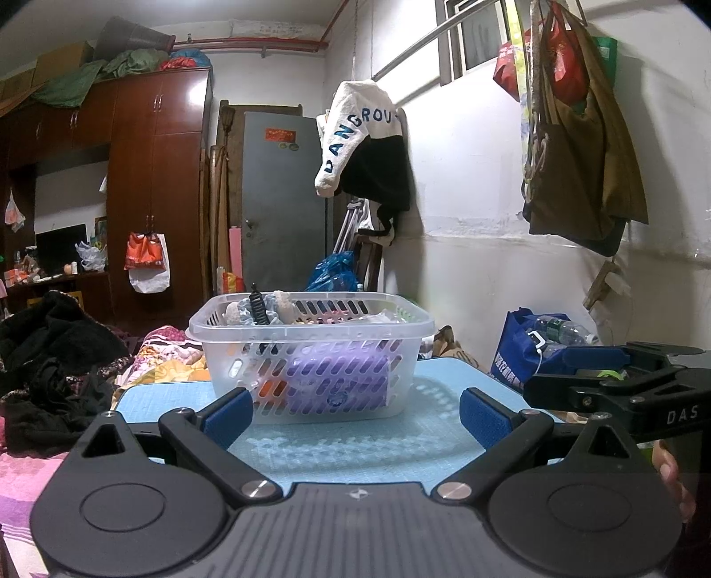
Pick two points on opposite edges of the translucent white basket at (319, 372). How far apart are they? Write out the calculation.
Physical size ≈ 24.2 cm
Opposite edges: (206, 358), (416, 356)
Size in pixels = sqrt((416 - 206)^2 + (358 - 356)^2) = 210 px
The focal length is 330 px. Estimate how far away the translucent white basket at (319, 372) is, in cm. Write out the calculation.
Distance = focal length * physical size / size in pixels = 330 * 24.2 / 210 = 38.0 cm
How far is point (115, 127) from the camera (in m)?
1.70
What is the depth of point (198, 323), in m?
0.33
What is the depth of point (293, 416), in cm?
37.6
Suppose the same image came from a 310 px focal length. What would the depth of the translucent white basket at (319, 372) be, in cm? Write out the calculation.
Distance = focal length * physical size / size in pixels = 310 * 24.2 / 210 = 35.7 cm
